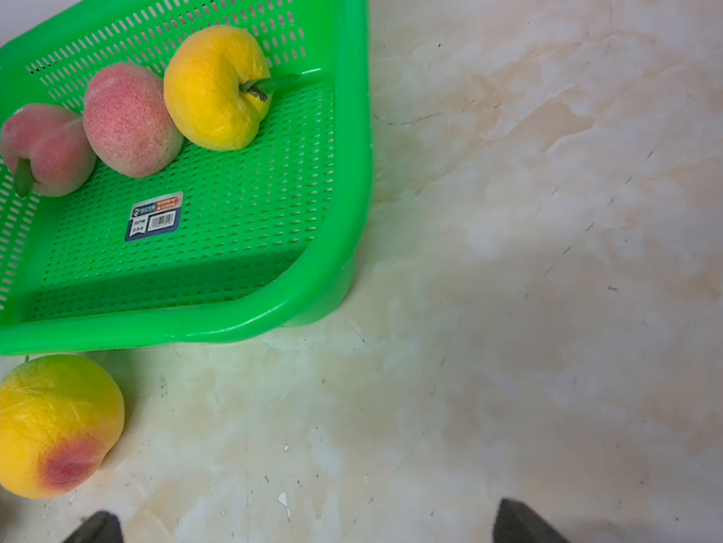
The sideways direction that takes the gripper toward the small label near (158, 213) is left.
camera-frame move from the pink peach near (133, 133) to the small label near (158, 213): 0.9 centimetres to the right, 5.1 centimetres down and 3.0 centimetres forward
